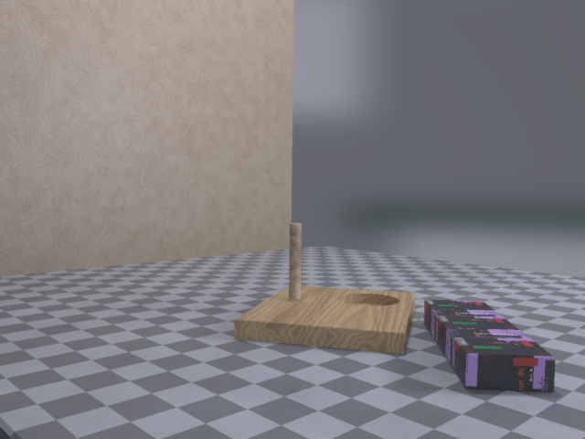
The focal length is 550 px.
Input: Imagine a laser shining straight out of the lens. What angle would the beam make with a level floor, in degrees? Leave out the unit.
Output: 4
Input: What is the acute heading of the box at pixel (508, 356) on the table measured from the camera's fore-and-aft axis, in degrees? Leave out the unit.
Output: 4
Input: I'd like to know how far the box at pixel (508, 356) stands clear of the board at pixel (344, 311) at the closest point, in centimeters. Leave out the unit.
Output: 1.0
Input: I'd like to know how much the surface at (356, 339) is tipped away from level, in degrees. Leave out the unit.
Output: 90
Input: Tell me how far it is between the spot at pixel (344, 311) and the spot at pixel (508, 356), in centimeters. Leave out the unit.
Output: 15.2
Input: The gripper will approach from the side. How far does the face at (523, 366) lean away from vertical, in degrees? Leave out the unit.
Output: 0
